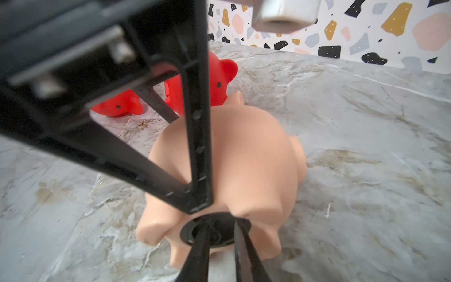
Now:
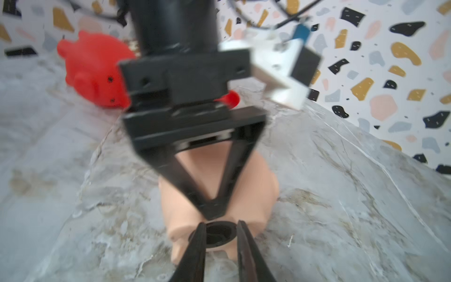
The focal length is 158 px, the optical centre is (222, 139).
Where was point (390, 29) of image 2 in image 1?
out of view
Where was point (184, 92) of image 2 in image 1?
moved
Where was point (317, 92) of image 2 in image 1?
[338, 47]
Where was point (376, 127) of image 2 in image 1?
[431, 60]
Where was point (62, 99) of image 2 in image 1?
hidden
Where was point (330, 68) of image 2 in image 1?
[347, 12]
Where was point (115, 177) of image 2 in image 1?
hidden
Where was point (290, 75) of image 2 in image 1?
out of view
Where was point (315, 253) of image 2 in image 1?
[368, 221]
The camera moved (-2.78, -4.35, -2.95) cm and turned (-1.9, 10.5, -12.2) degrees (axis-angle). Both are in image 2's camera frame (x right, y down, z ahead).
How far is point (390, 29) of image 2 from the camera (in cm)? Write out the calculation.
Same point in image 1: out of view, so can't triangulate
Estimated depth ≈ 35.2 cm
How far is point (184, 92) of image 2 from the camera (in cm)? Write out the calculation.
Same point in image 1: it moved, so can't triangulate
Estimated depth ≈ 7.2 cm
